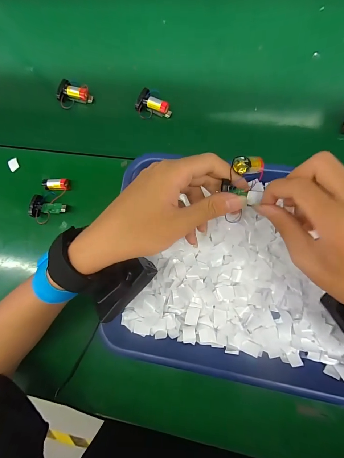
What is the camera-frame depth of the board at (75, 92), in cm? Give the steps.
Edges: (56, 97), (94, 97)
Actual span parallel to the image plane ≈ 5.8 cm
Apparent span = 94 − 56 = 38 px
Focal length ≈ 250 px
Distance = focal length × actual span / apparent span = 250 × 5.8 / 38 = 38.2 cm
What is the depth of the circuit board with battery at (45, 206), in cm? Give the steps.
Edges: (44, 179), (44, 224)
Actual span parallel to the image plane ≈ 6.5 cm
Apparent span = 224 − 179 = 45 px
Distance = focal length × actual span / apparent span = 250 × 6.5 / 45 = 36.1 cm
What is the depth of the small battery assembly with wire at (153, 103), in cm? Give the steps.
Edges: (138, 96), (170, 117)
Actual span parallel to the image plane ≈ 5.6 cm
Apparent span = √((170 − 138)² + (117 − 96)²) = 38 px
Distance = focal length × actual span / apparent span = 250 × 5.6 / 38 = 36.8 cm
